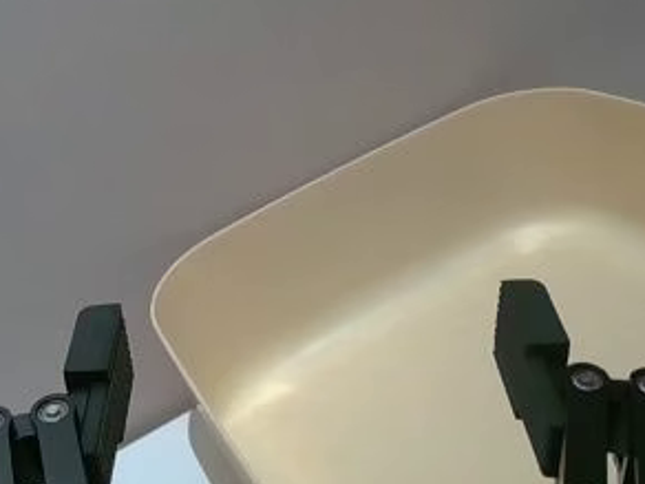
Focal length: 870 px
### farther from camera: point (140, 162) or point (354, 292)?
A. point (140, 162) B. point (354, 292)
B

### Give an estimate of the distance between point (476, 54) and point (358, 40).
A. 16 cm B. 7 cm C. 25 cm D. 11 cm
B

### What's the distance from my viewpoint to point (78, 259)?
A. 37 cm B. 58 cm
A

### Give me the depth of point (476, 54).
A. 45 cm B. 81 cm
A

